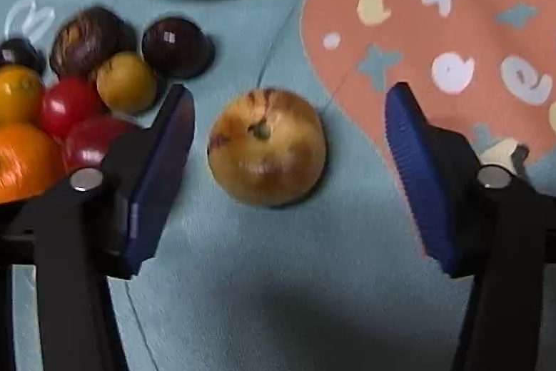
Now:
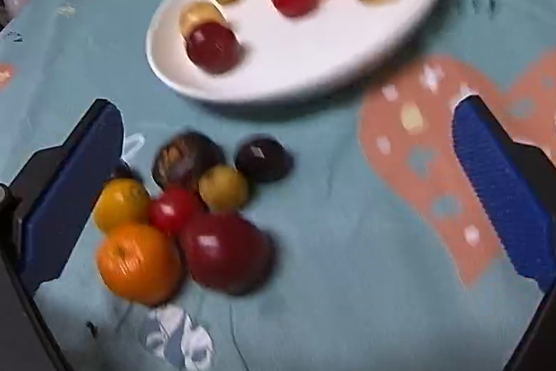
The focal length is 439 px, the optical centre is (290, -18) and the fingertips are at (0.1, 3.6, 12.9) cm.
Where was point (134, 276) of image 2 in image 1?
[9, 193]
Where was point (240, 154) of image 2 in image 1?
[147, 40]
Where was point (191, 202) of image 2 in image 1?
[87, 99]
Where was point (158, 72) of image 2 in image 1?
out of view
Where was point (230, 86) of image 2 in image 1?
out of view
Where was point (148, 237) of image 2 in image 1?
[32, 143]
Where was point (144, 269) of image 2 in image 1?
[21, 185]
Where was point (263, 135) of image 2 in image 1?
[179, 15]
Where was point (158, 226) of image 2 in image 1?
[43, 128]
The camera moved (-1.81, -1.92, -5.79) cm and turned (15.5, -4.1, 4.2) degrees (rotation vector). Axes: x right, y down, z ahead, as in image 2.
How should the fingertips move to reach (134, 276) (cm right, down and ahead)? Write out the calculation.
Same point in image 1: (9, 193)
Lens distortion: too large to triangulate
Depth by eye ≈ 17.1 cm
Right of the camera ≈ -7.7 cm
Down from the camera ≈ 14.5 cm
Offset = (right, down, depth) - fingertips = (-7.7, 14.5, 17.1) - (0.1, 3.6, 12.9) = (-7.8, 10.9, 4.2) cm
Would the fingertips close on that exact spot? no
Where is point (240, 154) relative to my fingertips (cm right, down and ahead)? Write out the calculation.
Same point in image 1: (147, 40)
Lens distortion: small
Without the rotation = (147, 40) rotated by (-15.5, 4.1, -4.2) degrees = (181, 176)
Parallax in x = 181 - 240 = -59 px
Pixels from centre = 181 - 290 = -109 px
Depth = (focal length · move right - pixels from centre · move ahead) / parallax = (439 · (-1.81) - (-109) · (-5.79)) / (-59) = (-794.59 - 631.11) / (-59) = -1425.7 / (-59) = 24.2 cm
Right of the camera ≈ -2.9 cm
Down from the camera ≈ 10.1 cm
Offset = (right, down, depth) - fingertips = (-2.9, 10.1, 24.2) - (0.1, 3.6, 12.9) = (-3.0, 6.5, 11.3) cm
Would the fingertips close on that exact spot? no
